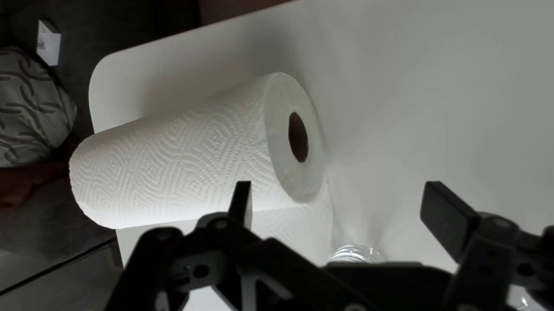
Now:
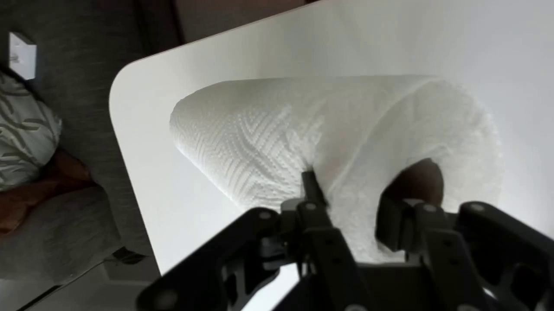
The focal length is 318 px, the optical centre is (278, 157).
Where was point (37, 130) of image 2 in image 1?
[52, 114]
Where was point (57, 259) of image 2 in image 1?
[52, 238]
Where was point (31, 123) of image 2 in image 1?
[48, 107]
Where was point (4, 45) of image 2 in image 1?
[34, 32]
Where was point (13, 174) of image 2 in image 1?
[25, 152]
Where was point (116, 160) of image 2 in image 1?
hidden
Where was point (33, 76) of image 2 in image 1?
[56, 62]
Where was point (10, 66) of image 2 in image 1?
[37, 52]
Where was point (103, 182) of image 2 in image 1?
hidden
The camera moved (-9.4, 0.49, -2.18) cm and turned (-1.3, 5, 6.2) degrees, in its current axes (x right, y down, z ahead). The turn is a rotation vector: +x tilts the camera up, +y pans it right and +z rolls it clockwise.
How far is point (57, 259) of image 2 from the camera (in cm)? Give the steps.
Match in image 1: (52, 238)
Lens distortion: small
With the camera's turn undone = (52, 238) rotated by (1.3, -5, -6.2) degrees = (20, 263)
Shift in x = 20 - 57 = -37 px
Pixels from centre = 20 - 278 = -258 px
Depth = (focal length · move right - pixels from centre · move ahead) / shift = (318 · (-9.4) - (-258) · (-2.18)) / (-37) = (-2989.2 - 562.44) / (-37) = -3551.64 / (-37) = 96.0 cm
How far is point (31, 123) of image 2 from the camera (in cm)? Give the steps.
Match in image 1: (48, 107)
Lens distortion: small
With the camera's turn undone = (48, 107) rotated by (1.3, -5, -6.2) degrees = (-3, 124)
Shift in x = -3 - 31 = -34 px
Pixels from centre = -3 - 278 = -281 px
Depth = (focal length · move right - pixels from centre · move ahead) / shift = (318 · (-9.4) - (-281) · (-2.18)) / (-34) = (-2989.2 - 612.58) / (-34) = -3601.78 / (-34) = 105.9 cm
